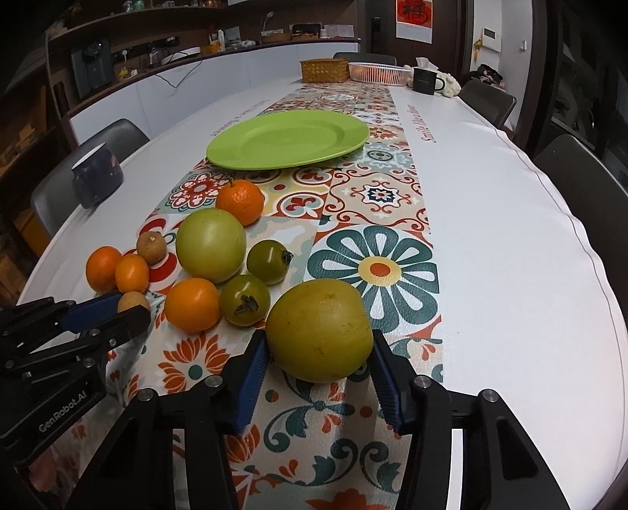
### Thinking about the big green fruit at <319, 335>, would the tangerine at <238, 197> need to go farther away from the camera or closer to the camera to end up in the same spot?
closer

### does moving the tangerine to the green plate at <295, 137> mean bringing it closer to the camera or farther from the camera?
farther

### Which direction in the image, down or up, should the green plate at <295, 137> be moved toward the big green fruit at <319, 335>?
down

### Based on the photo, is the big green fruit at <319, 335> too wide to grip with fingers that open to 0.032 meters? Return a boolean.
true

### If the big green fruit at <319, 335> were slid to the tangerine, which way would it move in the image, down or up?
up

